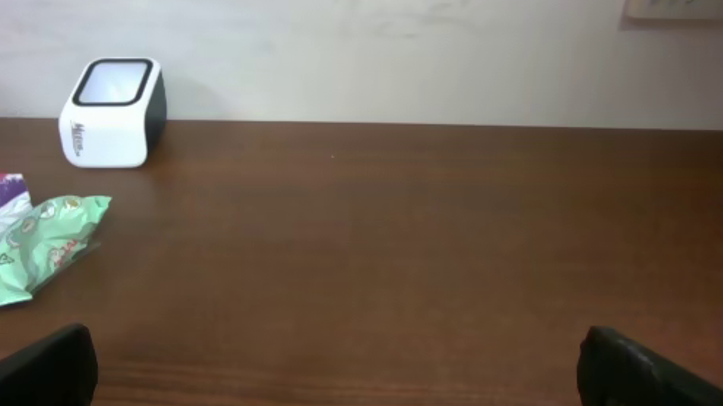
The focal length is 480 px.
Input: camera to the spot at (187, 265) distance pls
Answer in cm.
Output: 37.5
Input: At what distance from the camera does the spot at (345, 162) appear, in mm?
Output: 532
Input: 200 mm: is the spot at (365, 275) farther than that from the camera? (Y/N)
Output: Y
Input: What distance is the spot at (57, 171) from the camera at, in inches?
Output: 19.2
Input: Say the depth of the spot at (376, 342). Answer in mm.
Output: 320
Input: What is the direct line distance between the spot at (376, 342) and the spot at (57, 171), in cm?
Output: 39.8
